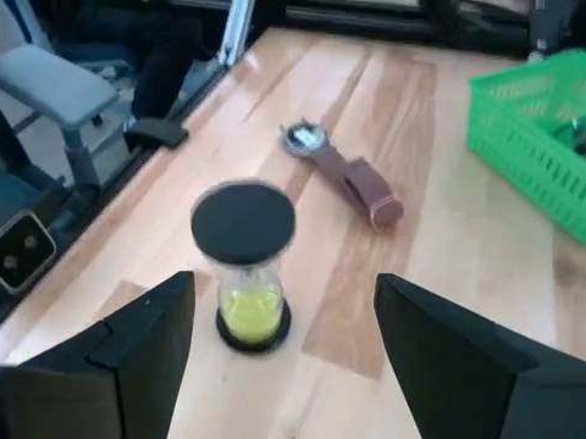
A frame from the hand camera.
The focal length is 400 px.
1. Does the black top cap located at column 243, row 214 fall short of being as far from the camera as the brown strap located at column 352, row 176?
yes
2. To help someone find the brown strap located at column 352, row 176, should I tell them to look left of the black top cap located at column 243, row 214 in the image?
no
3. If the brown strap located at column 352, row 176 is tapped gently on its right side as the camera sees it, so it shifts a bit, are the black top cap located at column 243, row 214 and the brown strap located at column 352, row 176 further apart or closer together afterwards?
closer together
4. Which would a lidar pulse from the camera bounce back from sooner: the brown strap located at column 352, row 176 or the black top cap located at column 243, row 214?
the black top cap
